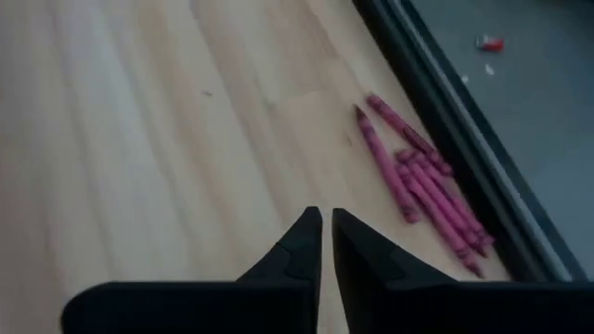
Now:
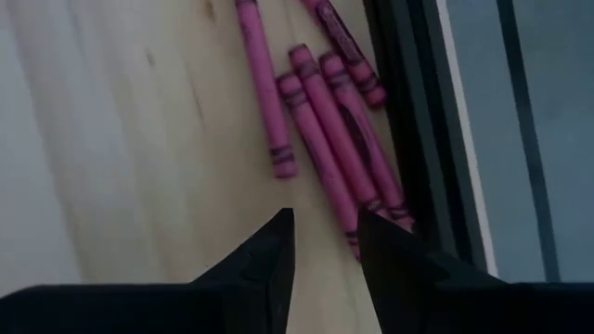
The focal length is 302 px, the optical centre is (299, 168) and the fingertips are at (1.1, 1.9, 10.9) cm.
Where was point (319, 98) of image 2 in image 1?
[421, 175]
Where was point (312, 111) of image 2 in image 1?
[418, 183]
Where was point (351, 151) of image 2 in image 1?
[445, 201]
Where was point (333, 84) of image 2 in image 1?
[423, 167]
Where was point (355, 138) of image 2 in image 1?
[444, 194]
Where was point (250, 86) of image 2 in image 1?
[378, 175]
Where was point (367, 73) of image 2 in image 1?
[437, 157]
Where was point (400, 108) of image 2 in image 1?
[463, 172]
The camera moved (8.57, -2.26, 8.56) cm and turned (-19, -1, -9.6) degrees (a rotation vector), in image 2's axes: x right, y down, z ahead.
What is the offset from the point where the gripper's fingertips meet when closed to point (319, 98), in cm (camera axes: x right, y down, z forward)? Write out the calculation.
Same point in image 1: (421, 175)
Lens distortion: small
Corrected for the turn = (421, 175) rotated by (19, 1, 9.6) degrees = (438, 94)
Disparity in x = 438 - 319 = 119 px
Pixels from centre = 438 - 299 = 139 px
Depth = (focal length · move right - pixels from centre · move ahead) / disparity = (302 · 8.57 - 139 · 8.56) / 119 = (2588.14 - 1189.84) / 119 = 1398.3 / 119 = 11.8 cm
Right of the camera = (x - centre x) · depth / focal length = (319 - 299) · 11.8 / 302 = 0.8 cm
Down from the camera = (y - centre y) · depth / focal length = (98 - 168) · 11.8 / 302 = -2.7 cm
From the fingertips = (right, down, depth) - fingertips = (0.8, -2.7, 11.8) - (1.1, 1.9, 10.9) = (-0.3, -4.6, 0.9) cm
Between the fingers? no
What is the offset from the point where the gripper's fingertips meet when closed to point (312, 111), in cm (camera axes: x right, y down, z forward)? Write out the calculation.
Same point in image 1: (418, 183)
Lens distortion: small
Corrected for the turn = (418, 183) rotated by (19, 1, 9.6) degrees = (432, 102)
Disparity in x = 432 - 312 = 120 px
Pixels from centre = 432 - 299 = 133 px
Depth = (focal length · move right - pixels from centre · move ahead) / disparity = (302 · 8.57 - 133 · 8.56) / 120 = (2588.14 - 1138.48) / 120 = 1449.66 / 120 = 12.1 cm
Right of the camera = (x - centre x) · depth / focal length = (312 - 299) · 12.1 / 302 = 0.5 cm
Down from the camera = (y - centre y) · depth / focal length = (111 - 168) · 12.1 / 302 = -2.3 cm
From the fingertips = (right, down, depth) - fingertips = (0.5, -2.3, 12.1) - (1.1, 1.9, 10.9) = (-0.6, -4.2, 1.2) cm
Between the fingers? no
